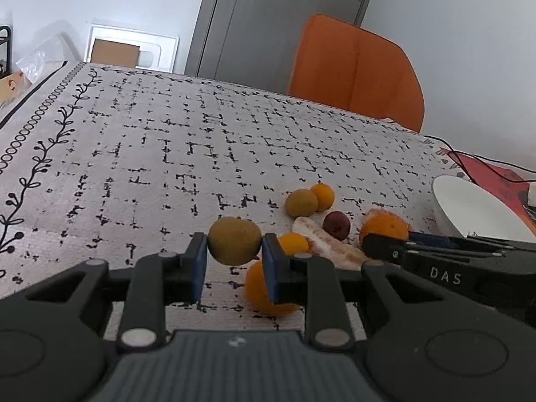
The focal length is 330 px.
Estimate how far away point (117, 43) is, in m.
1.506
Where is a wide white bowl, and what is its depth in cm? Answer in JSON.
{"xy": [465, 209], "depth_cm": 35.7}
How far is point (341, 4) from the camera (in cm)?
162.1
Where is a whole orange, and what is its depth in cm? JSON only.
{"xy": [255, 288], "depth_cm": 18.0}
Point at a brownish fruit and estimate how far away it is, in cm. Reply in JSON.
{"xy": [336, 223], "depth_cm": 25.7}
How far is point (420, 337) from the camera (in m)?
0.053
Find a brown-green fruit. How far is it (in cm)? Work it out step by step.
Position in the image: (233, 239)
Opposite edges: (234, 217), (234, 265)
Span in pixels = 265 - 217 = 48 px
Real span: about 2.2 cm
Depth = focal length * real span / span in pixels = 330 * 2.2 / 48 = 15.1 cm
